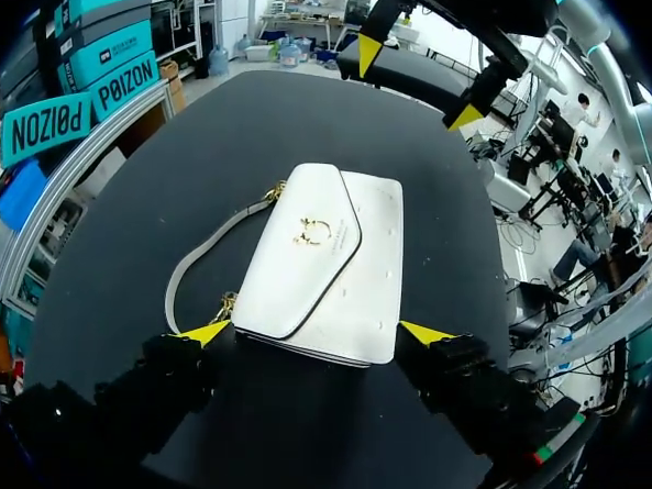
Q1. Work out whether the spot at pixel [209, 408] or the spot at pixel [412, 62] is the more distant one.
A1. spot at pixel [412, 62]

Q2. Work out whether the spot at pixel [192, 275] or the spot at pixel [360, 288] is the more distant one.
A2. spot at pixel [192, 275]

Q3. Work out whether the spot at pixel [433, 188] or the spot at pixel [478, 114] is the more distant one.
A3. spot at pixel [433, 188]

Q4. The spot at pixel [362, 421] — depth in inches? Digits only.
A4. 6.8

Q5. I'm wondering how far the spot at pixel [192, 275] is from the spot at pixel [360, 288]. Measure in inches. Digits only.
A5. 7.0

